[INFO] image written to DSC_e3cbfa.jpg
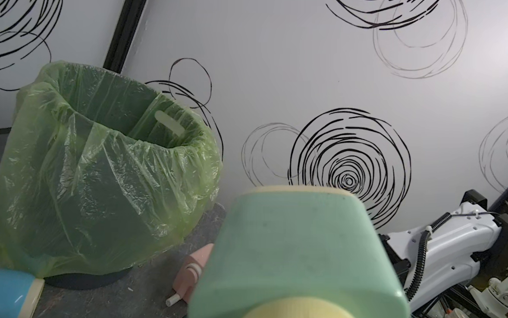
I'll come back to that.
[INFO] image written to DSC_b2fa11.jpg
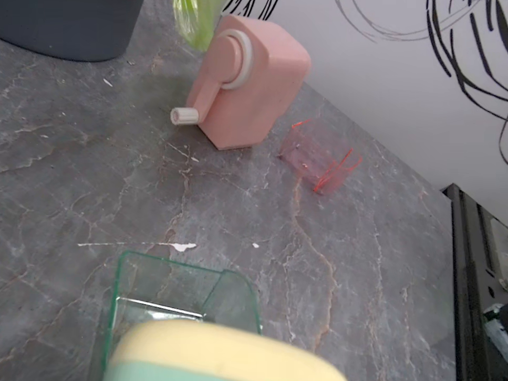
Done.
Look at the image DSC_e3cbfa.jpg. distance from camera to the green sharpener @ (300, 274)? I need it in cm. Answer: 6.9 centimeters
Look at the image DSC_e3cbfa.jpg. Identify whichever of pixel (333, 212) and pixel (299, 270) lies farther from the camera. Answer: Pixel (333, 212)
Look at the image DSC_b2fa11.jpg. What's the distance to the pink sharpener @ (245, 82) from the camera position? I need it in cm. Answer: 26.2 centimeters
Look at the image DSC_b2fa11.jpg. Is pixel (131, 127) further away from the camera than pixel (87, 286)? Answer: Yes
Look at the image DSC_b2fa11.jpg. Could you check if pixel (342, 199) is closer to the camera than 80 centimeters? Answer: Yes
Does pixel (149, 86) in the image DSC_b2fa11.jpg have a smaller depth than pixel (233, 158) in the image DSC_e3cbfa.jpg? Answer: Yes
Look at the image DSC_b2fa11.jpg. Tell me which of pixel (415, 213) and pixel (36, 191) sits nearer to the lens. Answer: Pixel (36, 191)
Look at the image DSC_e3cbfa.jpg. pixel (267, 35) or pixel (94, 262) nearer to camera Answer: Pixel (94, 262)
